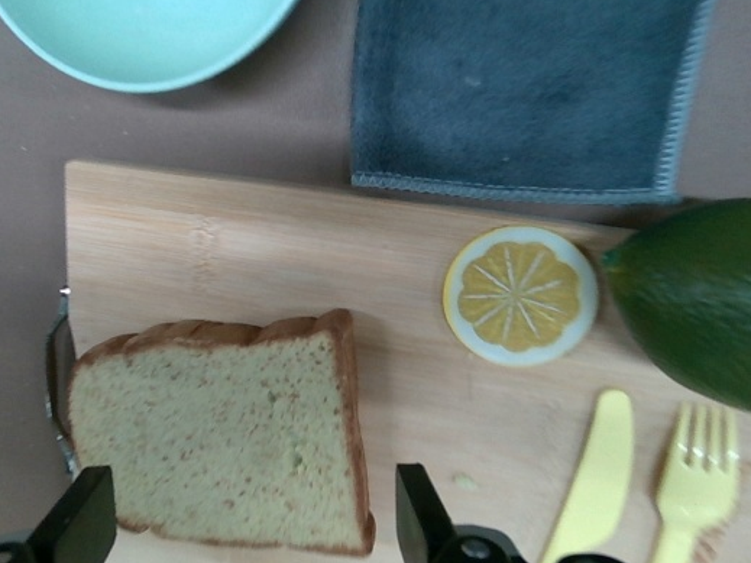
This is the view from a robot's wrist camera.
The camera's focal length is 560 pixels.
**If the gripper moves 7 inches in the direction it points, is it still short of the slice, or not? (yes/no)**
No.

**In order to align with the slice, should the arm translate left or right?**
left

